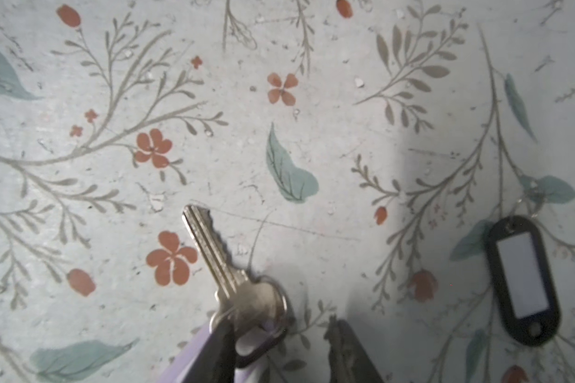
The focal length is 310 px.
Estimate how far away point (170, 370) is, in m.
0.106
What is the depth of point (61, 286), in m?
0.102
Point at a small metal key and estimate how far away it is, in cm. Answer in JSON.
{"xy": [252, 301], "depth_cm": 10.7}
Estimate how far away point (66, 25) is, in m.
0.105
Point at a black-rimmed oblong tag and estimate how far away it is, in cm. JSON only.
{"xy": [515, 247], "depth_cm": 12.2}
